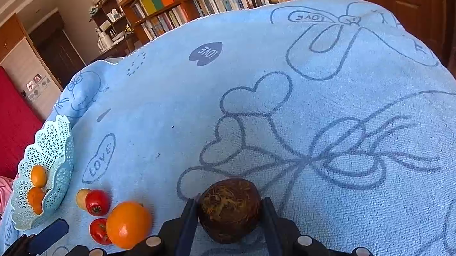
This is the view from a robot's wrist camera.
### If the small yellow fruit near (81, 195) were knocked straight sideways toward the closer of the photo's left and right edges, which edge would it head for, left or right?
left

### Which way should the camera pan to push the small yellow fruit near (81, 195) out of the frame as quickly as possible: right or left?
right

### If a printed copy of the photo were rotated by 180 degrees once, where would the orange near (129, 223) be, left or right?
right

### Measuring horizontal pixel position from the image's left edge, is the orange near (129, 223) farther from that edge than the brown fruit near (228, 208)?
no

